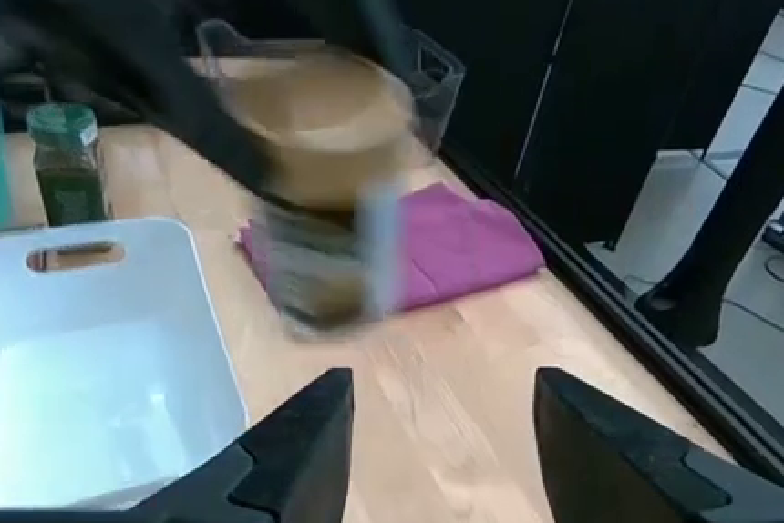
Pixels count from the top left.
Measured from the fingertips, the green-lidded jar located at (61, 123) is 40.7 centimetres away.
